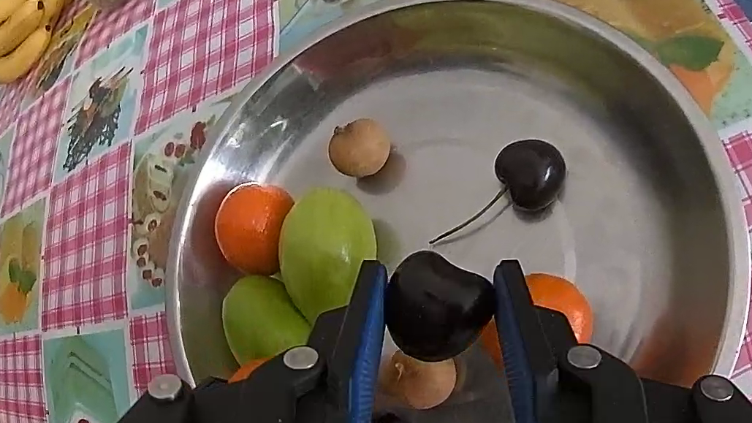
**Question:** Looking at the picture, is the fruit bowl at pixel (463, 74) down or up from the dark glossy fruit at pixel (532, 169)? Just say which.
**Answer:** Up

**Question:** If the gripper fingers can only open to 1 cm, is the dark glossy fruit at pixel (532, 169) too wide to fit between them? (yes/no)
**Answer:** Yes

